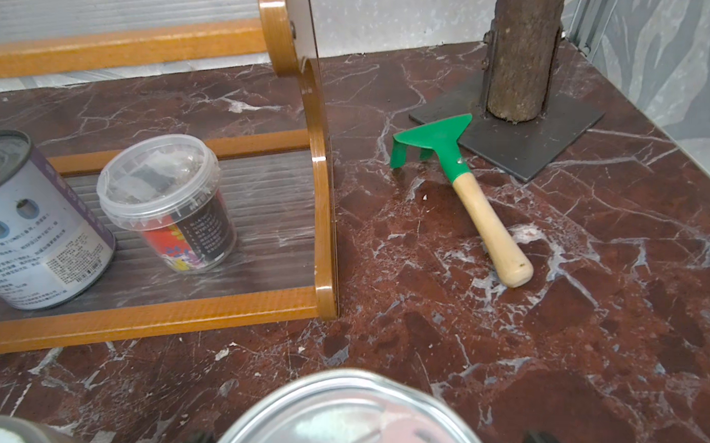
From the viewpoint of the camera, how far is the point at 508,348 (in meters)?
0.21

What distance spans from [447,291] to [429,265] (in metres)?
0.02

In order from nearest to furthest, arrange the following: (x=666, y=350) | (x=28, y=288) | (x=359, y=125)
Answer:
(x=666, y=350), (x=28, y=288), (x=359, y=125)

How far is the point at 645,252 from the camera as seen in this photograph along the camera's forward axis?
0.25 m

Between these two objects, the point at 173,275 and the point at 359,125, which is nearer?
the point at 173,275

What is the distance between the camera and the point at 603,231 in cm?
26.4

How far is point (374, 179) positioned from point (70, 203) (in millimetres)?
225

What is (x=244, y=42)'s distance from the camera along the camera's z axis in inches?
5.74

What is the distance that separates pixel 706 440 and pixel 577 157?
226 mm

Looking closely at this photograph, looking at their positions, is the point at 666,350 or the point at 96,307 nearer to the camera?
the point at 666,350

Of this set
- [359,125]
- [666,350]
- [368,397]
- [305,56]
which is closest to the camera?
[368,397]

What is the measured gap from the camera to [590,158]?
321 millimetres

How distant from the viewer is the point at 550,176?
0.31 metres

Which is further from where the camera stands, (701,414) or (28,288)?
(28,288)

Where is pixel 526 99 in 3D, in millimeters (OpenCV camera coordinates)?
(167, -109, 337)

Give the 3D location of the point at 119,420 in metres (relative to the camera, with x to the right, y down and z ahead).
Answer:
(-0.140, 0.111, 0.204)

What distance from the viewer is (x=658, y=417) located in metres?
0.18

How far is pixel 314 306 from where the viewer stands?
21.4 cm

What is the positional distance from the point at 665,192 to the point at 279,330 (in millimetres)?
332

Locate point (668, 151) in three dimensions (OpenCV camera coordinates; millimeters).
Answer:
(294, -61, 318)

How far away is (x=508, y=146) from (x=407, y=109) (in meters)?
0.12

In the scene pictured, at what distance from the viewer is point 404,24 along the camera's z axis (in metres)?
0.52

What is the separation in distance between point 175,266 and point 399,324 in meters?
0.16
